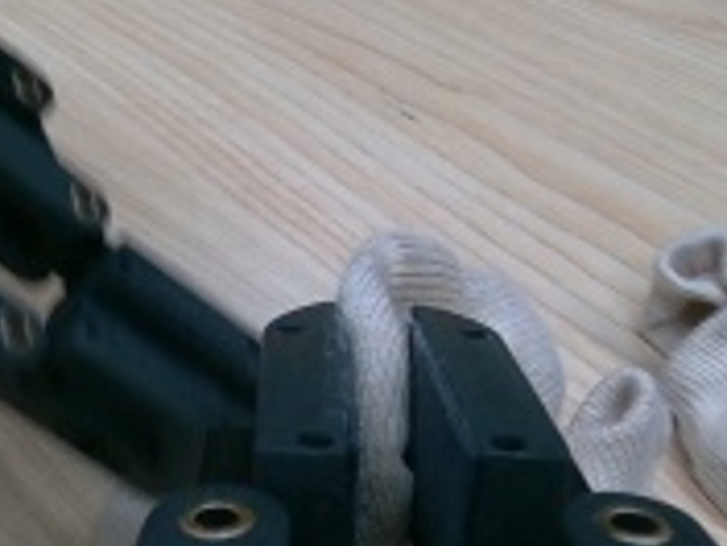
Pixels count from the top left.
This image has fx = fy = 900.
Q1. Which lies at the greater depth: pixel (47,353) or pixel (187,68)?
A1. The more distant is pixel (187,68).

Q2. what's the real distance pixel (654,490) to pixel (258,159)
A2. Approximately 13.3 centimetres.

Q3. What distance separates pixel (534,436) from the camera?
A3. Its depth is about 7.6 centimetres.

